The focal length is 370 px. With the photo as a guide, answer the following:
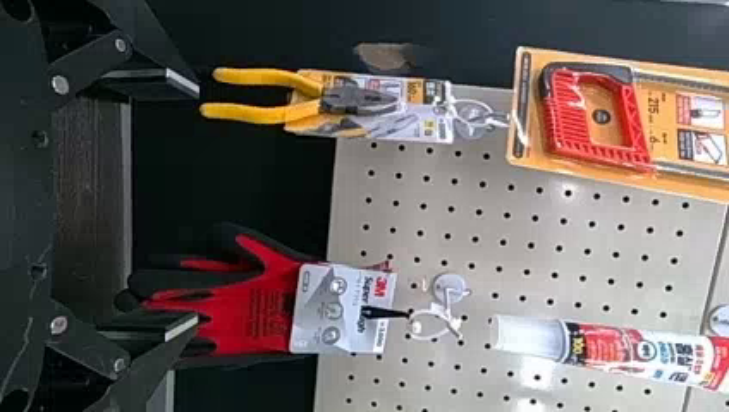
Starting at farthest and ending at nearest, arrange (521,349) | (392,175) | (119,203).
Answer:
(119,203)
(392,175)
(521,349)

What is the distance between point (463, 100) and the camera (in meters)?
0.31

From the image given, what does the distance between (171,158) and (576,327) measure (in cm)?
46.5

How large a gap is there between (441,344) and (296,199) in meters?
0.23

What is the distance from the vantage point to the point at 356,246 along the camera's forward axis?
400 millimetres

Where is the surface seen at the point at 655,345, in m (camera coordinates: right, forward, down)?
(0.226, 0.286, 0.110)

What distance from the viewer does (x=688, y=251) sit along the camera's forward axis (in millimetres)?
373

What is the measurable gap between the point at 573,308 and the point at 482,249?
0.11 metres

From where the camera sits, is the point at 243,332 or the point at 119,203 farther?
the point at 119,203

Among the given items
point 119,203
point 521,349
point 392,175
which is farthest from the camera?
point 119,203

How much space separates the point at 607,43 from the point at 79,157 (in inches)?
23.27

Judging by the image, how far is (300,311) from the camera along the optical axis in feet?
1.00

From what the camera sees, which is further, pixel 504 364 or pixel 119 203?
pixel 119 203

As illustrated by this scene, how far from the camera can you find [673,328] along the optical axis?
381 mm

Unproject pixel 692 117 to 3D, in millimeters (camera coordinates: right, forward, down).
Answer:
(260, 293, -69)

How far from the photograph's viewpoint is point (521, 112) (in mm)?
297

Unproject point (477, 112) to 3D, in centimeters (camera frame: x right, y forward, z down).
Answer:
(9.3, 30.8, -7.7)

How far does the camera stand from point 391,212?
1.294 ft

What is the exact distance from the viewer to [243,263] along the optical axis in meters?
0.33

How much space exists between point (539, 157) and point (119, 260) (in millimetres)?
486

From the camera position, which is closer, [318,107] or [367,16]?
[318,107]

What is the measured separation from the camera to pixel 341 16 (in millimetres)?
425

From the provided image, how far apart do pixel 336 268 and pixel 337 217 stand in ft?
0.32
